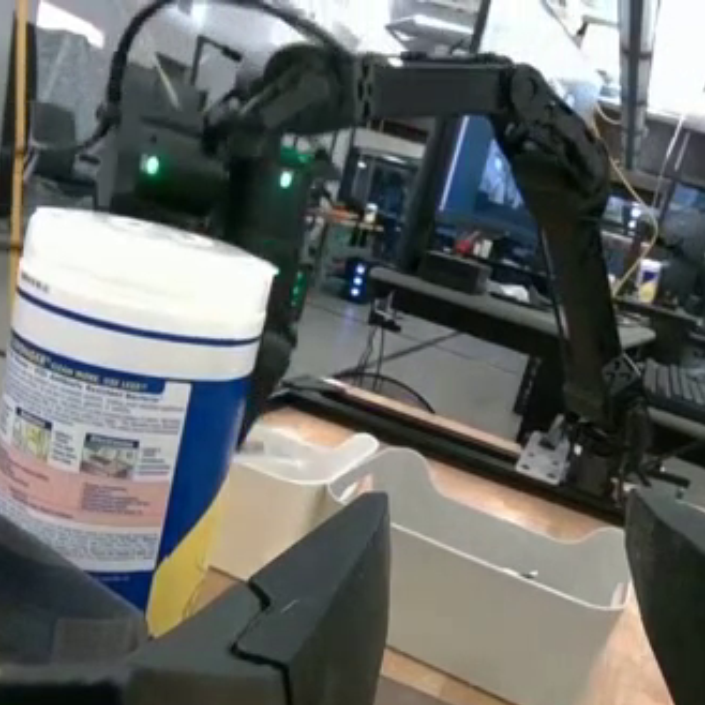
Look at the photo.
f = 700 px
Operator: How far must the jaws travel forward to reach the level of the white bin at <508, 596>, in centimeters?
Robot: 22.8 cm
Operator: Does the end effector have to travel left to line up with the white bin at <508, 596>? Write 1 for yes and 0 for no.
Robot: 0
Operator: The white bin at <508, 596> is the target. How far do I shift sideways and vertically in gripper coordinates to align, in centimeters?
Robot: right by 2.7 cm, down by 18.3 cm
